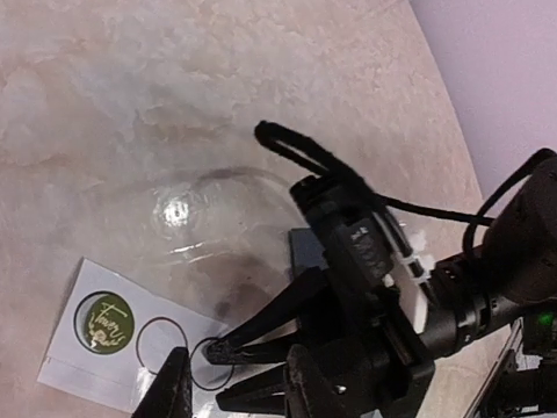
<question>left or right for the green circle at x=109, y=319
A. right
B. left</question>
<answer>B.</answer>
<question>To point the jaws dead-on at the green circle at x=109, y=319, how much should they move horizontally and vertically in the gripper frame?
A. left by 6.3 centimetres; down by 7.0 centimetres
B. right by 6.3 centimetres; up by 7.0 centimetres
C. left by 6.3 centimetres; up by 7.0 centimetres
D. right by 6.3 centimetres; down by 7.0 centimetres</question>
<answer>A.</answer>
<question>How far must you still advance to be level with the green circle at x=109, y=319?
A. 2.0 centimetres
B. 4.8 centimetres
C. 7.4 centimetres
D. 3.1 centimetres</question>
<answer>C.</answer>
